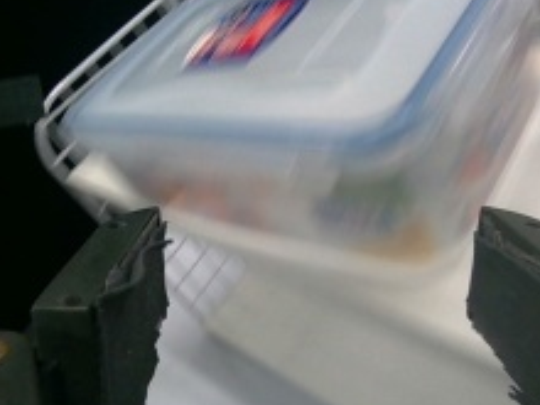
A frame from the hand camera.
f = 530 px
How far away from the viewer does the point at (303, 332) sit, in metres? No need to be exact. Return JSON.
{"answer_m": 0.44}
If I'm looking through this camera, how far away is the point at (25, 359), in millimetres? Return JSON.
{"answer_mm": 66}
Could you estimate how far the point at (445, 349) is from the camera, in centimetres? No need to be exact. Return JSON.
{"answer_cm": 37}
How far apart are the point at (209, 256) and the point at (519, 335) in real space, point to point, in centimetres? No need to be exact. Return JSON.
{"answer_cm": 48}
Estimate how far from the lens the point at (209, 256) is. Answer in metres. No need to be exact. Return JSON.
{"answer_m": 0.56}
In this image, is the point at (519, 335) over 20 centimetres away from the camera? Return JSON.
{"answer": false}
